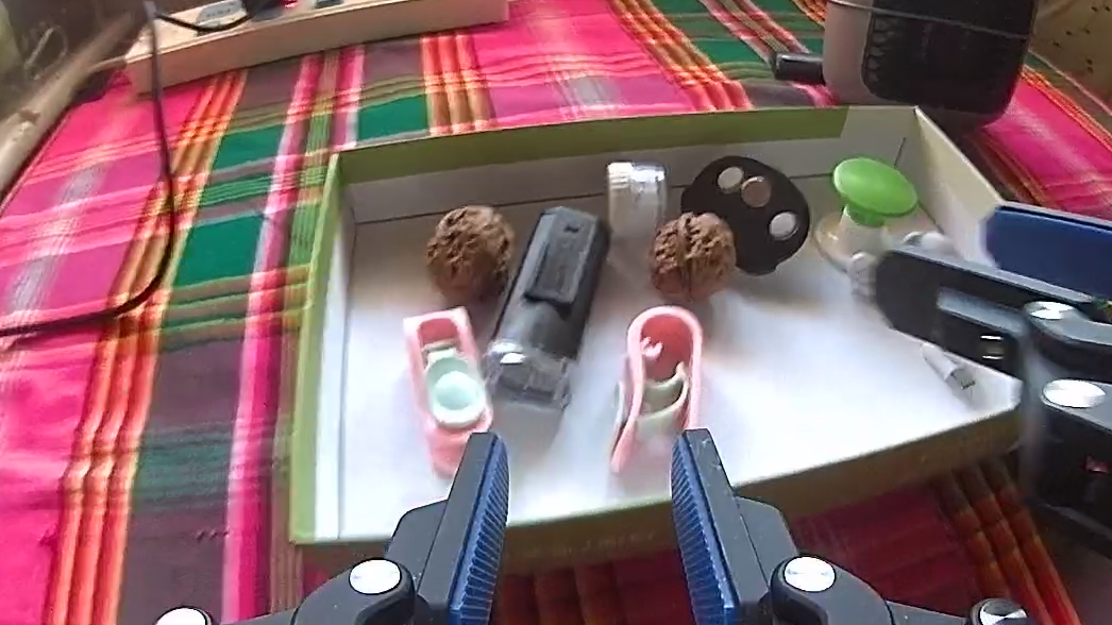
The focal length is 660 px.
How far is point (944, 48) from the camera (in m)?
0.275
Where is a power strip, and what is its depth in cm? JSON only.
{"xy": [348, 10], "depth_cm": 35.1}
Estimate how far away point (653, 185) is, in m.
0.221
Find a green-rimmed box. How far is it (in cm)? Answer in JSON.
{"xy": [826, 407], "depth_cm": 18.9}
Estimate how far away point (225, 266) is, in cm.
22.7
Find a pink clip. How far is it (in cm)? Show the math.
Location: (667, 340)
Edge pixels: (622, 386), (698, 396)
Apparent size = √((698 − 622)² + (396 − 386)²) = 77 px
Physical size ≈ 2.1 cm
Distance = focal length × physical size / apparent size = 660 × 2.1 / 77 = 18.0 cm
